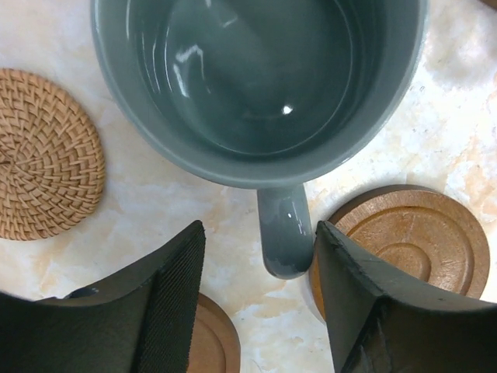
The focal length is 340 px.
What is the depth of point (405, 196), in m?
0.190
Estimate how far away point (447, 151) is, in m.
0.194
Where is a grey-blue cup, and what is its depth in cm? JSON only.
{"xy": [259, 85], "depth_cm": 17.5}
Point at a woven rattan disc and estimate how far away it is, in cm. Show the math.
Location: (11, 151)
Opposite edges: (15, 69), (15, 239)
Span in pixels = 239 - 69 = 170 px
True span: about 9.7 cm
Depth = focal length * true span / span in pixels = 340 * 9.7 / 170 = 19.4 cm
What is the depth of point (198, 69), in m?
0.171
